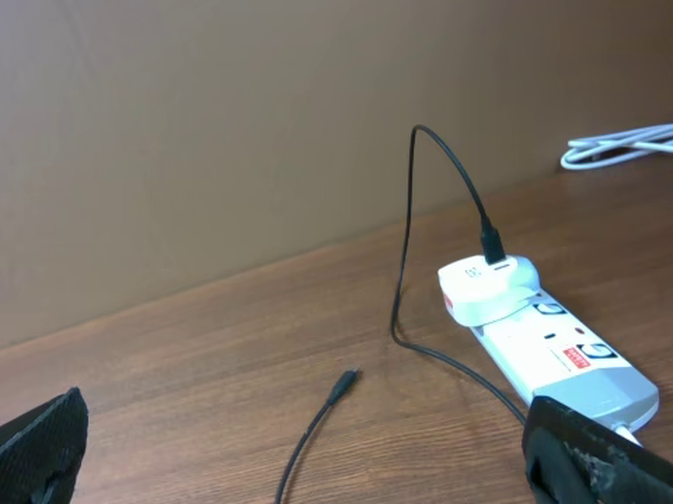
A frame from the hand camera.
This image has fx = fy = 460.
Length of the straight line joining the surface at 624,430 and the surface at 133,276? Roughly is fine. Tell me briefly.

Roughly 59 cm.

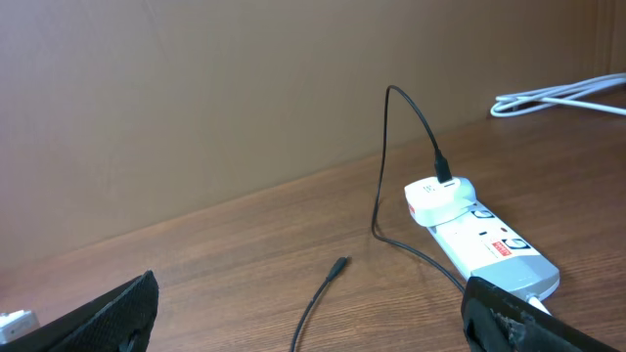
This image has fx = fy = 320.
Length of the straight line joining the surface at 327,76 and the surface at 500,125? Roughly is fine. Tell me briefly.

Roughly 31 cm.

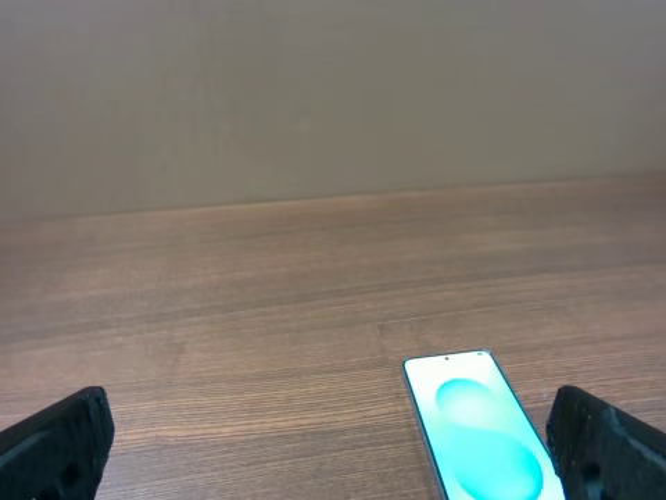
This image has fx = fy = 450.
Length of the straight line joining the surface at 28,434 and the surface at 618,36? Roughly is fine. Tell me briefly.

Roughly 70 cm.

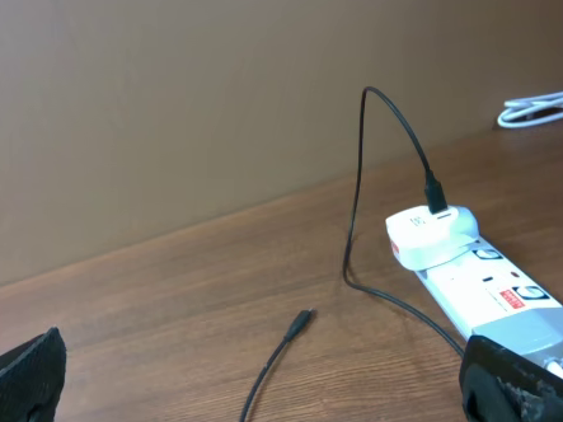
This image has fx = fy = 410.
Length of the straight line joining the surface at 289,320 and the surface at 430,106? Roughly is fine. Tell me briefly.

Roughly 38 cm.

